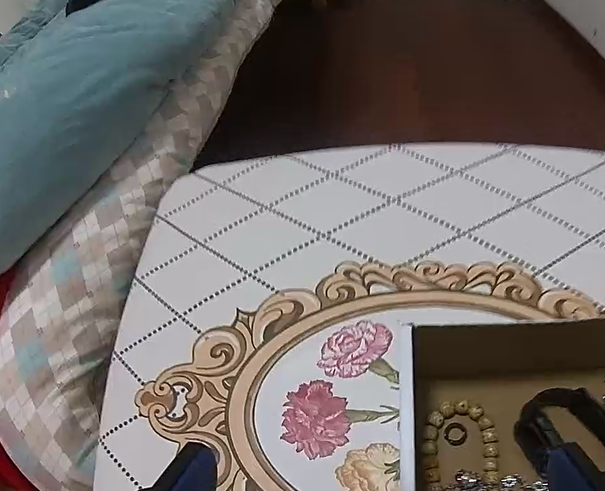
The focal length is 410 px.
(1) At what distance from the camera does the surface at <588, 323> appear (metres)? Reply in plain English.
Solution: In this image, the depth of the surface at <588, 323> is roughly 0.158 m.
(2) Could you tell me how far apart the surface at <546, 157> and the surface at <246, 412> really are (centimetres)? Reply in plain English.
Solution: The direct distance between the surface at <546, 157> and the surface at <246, 412> works out to 32.9 cm.
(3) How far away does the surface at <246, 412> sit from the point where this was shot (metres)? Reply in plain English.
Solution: From where the picture was taken, the surface at <246, 412> is about 0.242 m away.
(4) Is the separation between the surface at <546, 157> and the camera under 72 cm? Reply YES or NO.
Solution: YES.
